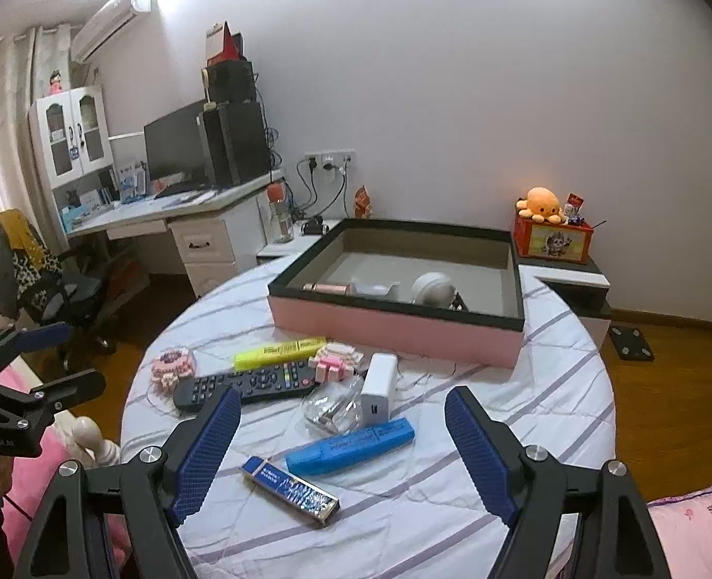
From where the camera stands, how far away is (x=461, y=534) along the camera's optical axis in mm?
153

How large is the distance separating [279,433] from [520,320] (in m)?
0.236

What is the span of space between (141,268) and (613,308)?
10.604 feet

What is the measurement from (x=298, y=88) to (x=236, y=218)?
695 millimetres

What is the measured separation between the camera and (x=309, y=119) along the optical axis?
1.318m

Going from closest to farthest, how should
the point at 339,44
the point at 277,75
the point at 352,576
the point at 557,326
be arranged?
the point at 352,576, the point at 557,326, the point at 339,44, the point at 277,75

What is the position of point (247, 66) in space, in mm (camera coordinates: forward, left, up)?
(1108, 471, 1018)

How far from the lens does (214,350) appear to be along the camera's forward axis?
1.134ft

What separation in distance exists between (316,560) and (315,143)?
1.509 m

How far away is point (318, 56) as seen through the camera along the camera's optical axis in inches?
44.83

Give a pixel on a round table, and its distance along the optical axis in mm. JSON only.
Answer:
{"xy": [543, 418], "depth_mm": 225}

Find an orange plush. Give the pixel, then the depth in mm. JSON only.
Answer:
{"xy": [541, 205], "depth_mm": 1051}

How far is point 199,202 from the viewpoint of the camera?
1.075m

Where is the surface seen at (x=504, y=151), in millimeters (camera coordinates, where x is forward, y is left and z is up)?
(1164, -636, 596)

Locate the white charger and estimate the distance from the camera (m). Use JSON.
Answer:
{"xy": [379, 390], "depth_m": 0.240}

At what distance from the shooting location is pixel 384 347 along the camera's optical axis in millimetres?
332

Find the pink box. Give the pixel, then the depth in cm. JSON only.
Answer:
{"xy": [399, 336], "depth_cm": 31.8}

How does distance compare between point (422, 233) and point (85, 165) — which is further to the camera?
point (85, 165)

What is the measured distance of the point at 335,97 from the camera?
4.048 feet

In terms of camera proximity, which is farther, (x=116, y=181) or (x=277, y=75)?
(x=116, y=181)

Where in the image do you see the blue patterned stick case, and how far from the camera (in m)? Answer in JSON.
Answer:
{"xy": [291, 490], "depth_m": 0.186}

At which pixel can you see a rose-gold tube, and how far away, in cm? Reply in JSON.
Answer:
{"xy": [327, 289], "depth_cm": 35.8}

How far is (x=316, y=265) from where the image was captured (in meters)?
0.456
